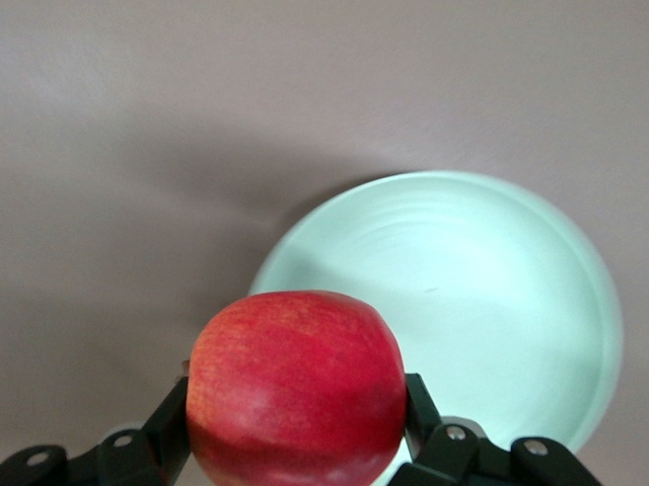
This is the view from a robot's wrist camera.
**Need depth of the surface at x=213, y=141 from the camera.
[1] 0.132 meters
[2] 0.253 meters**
[2]

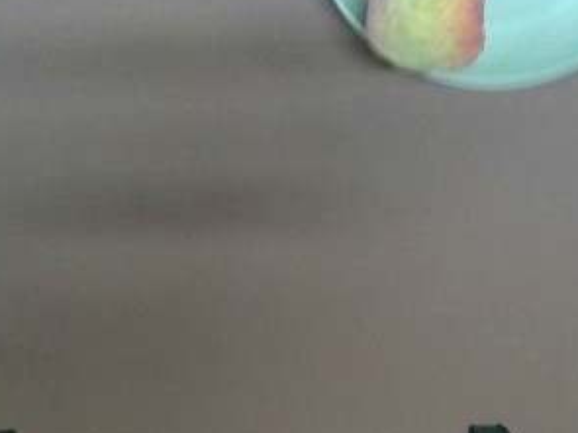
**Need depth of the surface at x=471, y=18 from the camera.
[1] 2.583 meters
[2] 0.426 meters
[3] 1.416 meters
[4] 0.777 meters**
[2]

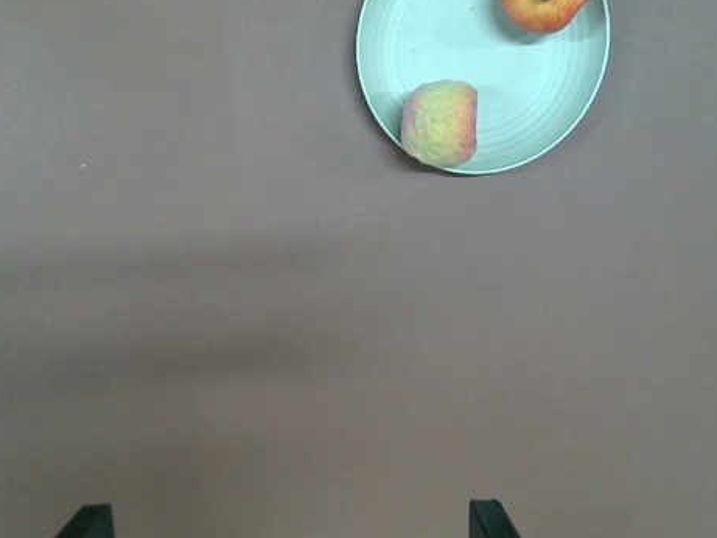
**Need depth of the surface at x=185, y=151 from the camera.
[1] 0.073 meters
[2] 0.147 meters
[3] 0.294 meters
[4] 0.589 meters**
[4]

